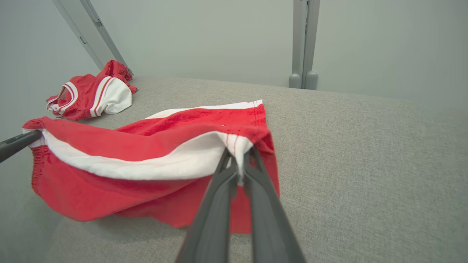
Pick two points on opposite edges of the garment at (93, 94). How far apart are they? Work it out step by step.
Actual size ≈ 22.3 cm
Opposite edges: (53, 113), (131, 78)
Apparent size = √((131 − 53)² + (113 − 78)²) = 85 px
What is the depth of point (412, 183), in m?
0.185
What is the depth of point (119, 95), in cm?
39.8
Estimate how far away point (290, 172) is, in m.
0.218
